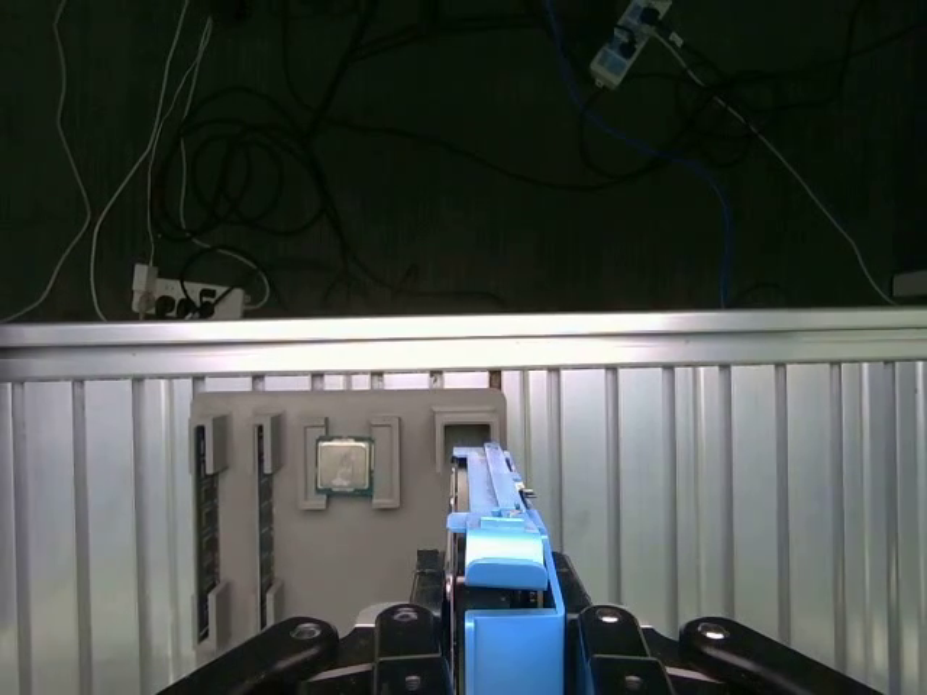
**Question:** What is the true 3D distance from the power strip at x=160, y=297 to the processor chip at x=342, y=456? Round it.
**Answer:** 101 cm

